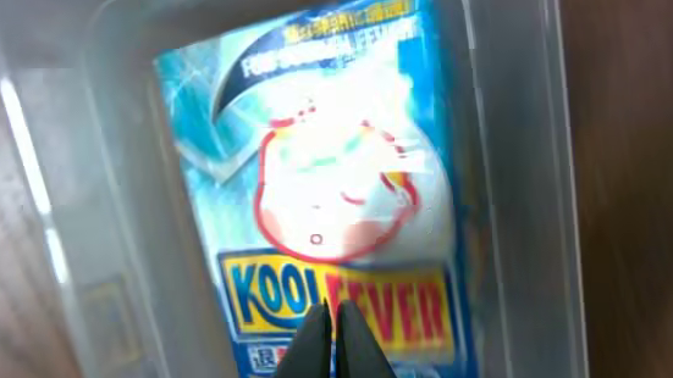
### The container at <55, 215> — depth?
about 17.6cm

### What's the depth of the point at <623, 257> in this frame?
about 24.5cm

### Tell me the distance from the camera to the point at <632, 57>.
about 22.4cm

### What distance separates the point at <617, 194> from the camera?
about 23.7cm

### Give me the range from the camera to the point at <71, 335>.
about 18.5cm

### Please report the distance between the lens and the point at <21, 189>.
about 17.2cm

